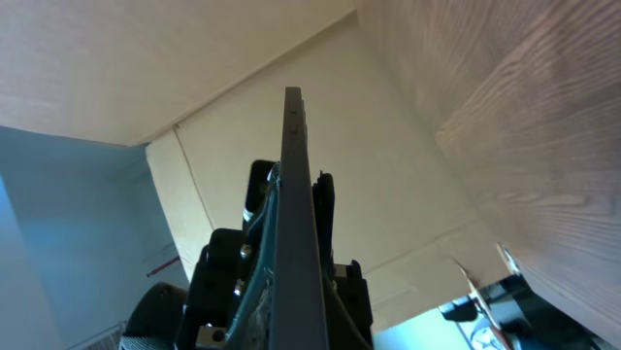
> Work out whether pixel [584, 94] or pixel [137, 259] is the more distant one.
pixel [137, 259]
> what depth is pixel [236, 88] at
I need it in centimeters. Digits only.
92
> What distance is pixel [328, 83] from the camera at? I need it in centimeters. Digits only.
88
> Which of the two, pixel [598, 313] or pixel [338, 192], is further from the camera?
pixel [338, 192]
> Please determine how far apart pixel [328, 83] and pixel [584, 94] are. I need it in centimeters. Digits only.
69
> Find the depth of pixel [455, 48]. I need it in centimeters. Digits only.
37
